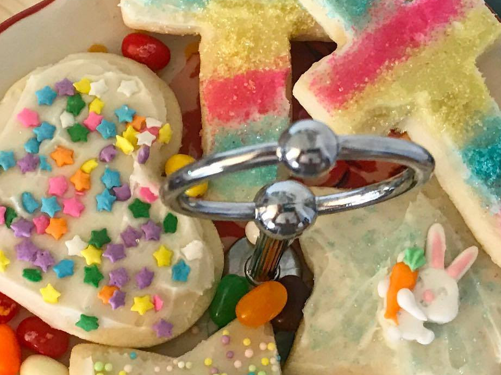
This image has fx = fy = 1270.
Input: How much is the width of the fondant bunny decoration? Answer in centimetres. Reply in plain English.
Output: The width of the fondant bunny decoration is 2.3 centimetres.
Input: Can u tell how long the fondant bunny decoration is
Answer in centimetres. Reply in plain English.
Output: At full length, the fondant bunny decoration measures close to 3.7 centimetres.
Input: What's the distance between the fondant bunny decoration at column 426, row 290 and the frosted heart-shaped cookie at column 79, row 205? Answer in centimetres. Reply in plain English.
Output: Between the fondant bunny decoration at column 426, row 290 and the frosted heart-shaped cookie at column 79, row 205, the distance is 10.9 centimetres.
Input: If I'm looking through this camera, how far away is the bunny decorated star cookie at column 424, row 316? Answer in centimetres. Reply in plain English.
Output: The bunny decorated star cookie at column 424, row 316 sits 38.2 centimetres from the camera.
